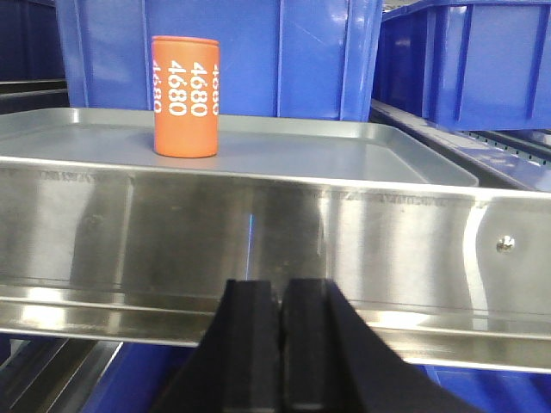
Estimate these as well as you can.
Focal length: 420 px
The length of the orange capacitor is about 8.1 cm.
In camera coordinates, the orange capacitor has a depth of 28.8 cm.
From the image, the width of the orange capacitor is estimated at 4.6 cm.
